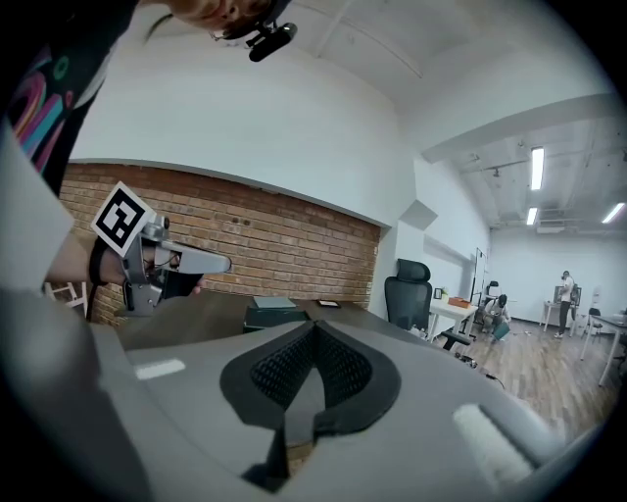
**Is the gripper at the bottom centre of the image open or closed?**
The gripper appears closed, with the tips of its fingers meeting.

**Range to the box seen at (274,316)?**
Approx. 51.6 centimeters.

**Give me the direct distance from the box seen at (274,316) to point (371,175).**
Approx. 114.1 centimeters.

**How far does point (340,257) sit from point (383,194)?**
Approx. 61.6 centimeters.

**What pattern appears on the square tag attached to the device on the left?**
A blocky black-and-white pattern

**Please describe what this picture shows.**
A wide-angle view shows a black gripper before a dark table and a brick wall, with a person holding a metal device on the left and an office with desks, a chair and other people on the right.

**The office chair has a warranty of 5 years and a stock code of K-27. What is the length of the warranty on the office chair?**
The warranty on the office chair is 5 years.

